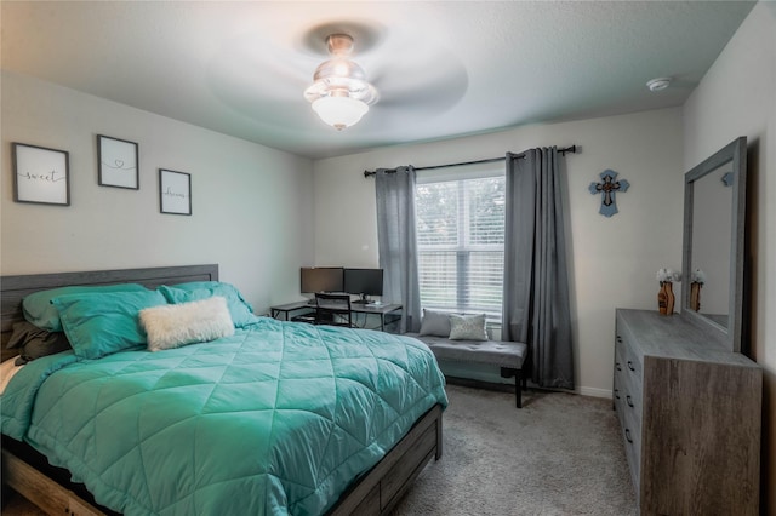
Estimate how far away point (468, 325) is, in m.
3.680
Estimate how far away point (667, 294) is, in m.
2.879
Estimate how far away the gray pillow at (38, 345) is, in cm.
219.7
